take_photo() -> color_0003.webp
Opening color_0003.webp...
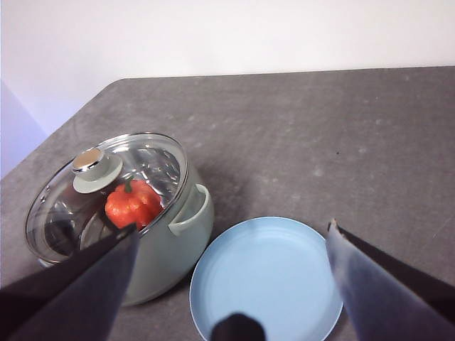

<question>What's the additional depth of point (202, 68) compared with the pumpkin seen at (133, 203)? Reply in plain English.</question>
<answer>By about 44.3 cm.</answer>
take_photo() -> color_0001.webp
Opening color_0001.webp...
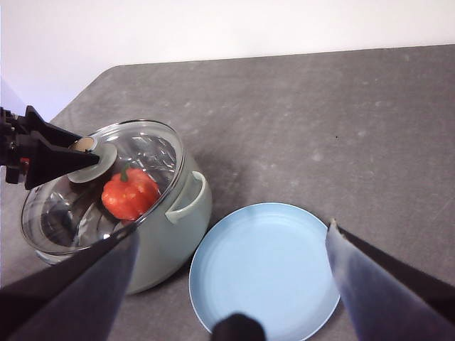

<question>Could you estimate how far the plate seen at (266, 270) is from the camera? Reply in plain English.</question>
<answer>Estimated at 42.6 cm.</answer>
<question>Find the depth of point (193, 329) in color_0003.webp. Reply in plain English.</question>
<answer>Somewhere near 41.7 cm.</answer>
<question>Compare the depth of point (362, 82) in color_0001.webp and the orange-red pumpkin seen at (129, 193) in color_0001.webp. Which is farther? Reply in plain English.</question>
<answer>That would be point (362, 82) in color_0001.webp.</answer>
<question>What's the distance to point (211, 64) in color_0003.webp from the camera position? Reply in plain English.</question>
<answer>Depth: 88.9 cm.</answer>
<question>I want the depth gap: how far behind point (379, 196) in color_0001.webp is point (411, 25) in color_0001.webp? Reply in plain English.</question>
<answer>Roughly 18.5 cm farther from the camera.</answer>
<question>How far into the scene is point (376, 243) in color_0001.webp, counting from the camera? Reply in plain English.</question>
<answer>It's roughly 41.1 cm from the lens.</answer>
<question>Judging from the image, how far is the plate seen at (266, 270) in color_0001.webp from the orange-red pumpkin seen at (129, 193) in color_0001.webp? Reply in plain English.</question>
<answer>It comes to 22.1 cm.</answer>
